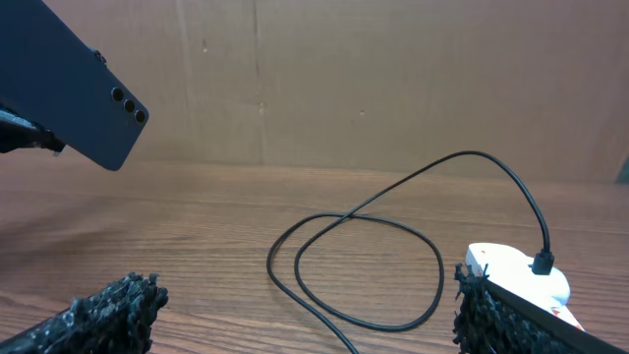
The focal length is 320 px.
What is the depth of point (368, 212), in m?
0.485
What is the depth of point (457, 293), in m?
0.336
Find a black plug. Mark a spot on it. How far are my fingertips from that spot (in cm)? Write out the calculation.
Where the fingertips would meet: at (310, 293), depth ≈ 9.5 cm
Black plug: at (544, 259), depth ≈ 27.4 cm
Ahead = object depth - fingertip depth = 27.4 - 9.5 = 17.9 cm
Right of the fingertips ≈ 20.3 cm
Down from the fingertips ≈ 3.7 cm
Total distance = √(ahead² + right² + down²) = √(17.9² + 20.3² + 3.7²) = 27.3 cm
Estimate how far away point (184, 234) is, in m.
0.438
